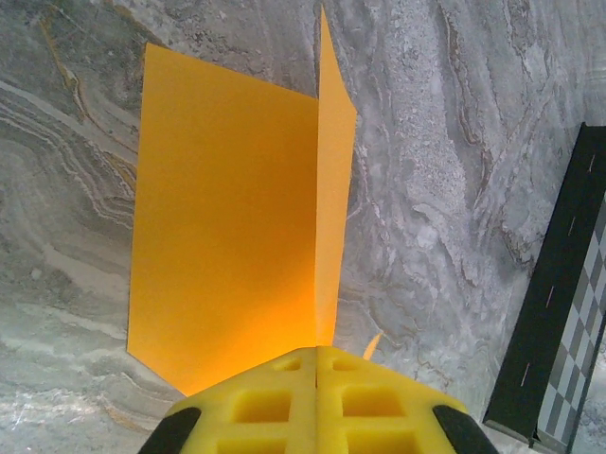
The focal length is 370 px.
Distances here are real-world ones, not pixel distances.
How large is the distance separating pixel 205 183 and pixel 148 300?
0.04 m

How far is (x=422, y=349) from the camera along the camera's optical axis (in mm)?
255

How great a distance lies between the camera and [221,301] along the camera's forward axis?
143mm

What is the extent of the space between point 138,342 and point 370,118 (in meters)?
0.14

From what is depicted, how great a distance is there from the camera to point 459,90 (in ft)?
0.79

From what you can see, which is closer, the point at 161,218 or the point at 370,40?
the point at 161,218

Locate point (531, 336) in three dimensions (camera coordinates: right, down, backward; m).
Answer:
(0.218, 0.106, -0.358)

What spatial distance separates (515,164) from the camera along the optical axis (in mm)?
317

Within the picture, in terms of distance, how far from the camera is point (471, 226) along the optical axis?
0.28m

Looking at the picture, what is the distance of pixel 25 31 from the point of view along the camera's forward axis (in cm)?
9.5

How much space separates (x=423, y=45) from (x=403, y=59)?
0.069 ft

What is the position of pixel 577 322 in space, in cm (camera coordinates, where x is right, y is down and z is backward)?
(27.4, 9.6, -37.3)

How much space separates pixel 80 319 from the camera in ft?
0.37

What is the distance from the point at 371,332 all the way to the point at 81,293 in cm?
15.1

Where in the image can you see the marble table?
[454, 188]

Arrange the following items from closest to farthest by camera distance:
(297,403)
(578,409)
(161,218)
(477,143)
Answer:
(297,403)
(161,218)
(477,143)
(578,409)

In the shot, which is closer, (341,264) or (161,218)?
(161,218)

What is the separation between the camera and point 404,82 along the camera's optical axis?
201 mm
